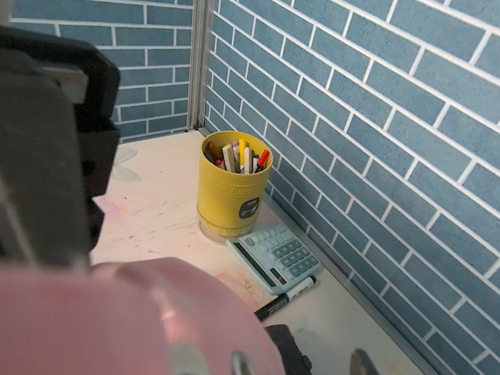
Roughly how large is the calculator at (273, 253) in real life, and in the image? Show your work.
Real size ≈ 11.6 cm
Edge pixels: (255, 231), (298, 283)
Size in pixels = √((298 - 255)² + (283 - 231)²) = 67 px
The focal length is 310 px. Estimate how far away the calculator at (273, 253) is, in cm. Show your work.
Distance from the camera = focal length · real size / size in pixels = 310 · 11.6 / 67 = 53.7 cm
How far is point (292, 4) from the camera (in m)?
0.536
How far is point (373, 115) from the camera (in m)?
0.477
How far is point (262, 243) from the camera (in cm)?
56.0
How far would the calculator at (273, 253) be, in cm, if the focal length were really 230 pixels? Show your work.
Distance from the camera = focal length · real size / size in pixels = 230 · 11.6 / 67 = 39.8 cm
